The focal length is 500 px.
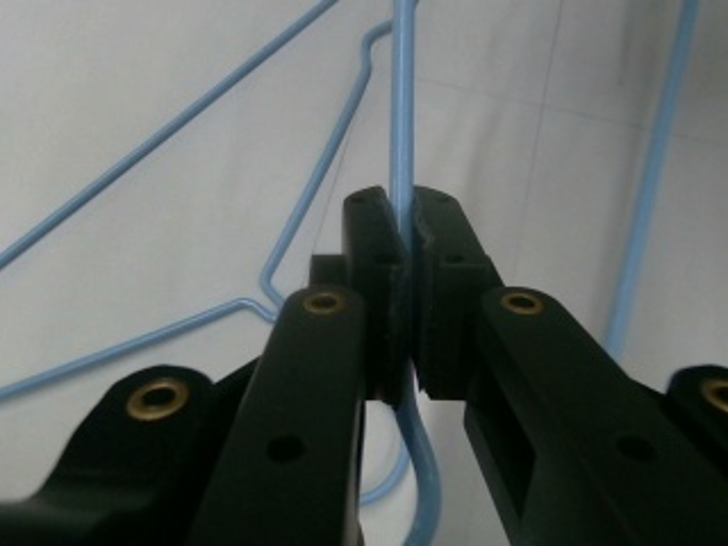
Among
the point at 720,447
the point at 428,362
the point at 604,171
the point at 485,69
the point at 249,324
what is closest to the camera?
the point at 720,447

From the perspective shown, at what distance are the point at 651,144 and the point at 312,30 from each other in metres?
0.188

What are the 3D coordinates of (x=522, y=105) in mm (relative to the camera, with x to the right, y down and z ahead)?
(82, -87, 255)

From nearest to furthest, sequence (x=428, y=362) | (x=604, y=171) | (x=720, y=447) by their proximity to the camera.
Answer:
(x=720, y=447) → (x=428, y=362) → (x=604, y=171)

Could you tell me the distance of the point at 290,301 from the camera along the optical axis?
0.082 m

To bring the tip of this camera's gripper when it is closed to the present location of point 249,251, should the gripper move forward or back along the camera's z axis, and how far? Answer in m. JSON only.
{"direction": "forward", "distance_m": 0.124}

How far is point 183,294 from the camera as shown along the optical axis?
0.225m

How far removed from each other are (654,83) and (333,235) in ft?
0.615

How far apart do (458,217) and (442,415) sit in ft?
0.408

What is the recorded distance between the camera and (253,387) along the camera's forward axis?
6.2 centimetres

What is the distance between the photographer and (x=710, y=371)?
6.6 cm

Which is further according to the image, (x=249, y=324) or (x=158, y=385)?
(x=249, y=324)

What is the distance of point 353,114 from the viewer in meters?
0.255

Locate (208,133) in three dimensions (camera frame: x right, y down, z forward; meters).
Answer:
(-0.080, -0.072, 0.253)

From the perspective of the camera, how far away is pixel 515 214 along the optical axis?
0.773 feet

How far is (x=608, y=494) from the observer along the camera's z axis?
48mm

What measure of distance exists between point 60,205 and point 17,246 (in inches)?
1.07

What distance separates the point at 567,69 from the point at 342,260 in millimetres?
223

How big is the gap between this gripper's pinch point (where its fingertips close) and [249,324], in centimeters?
12.8

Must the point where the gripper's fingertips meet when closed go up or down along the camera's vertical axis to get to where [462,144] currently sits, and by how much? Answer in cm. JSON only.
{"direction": "up", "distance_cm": 6.0}

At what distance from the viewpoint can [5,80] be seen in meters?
0.265

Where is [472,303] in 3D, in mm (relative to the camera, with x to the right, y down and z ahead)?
(19, 5, 87)

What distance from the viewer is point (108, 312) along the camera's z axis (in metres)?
0.223

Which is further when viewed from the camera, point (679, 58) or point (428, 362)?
point (679, 58)

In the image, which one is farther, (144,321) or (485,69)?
(485,69)

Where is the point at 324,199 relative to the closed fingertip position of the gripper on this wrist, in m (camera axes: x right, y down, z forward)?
(-0.024, -0.031, 0.132)
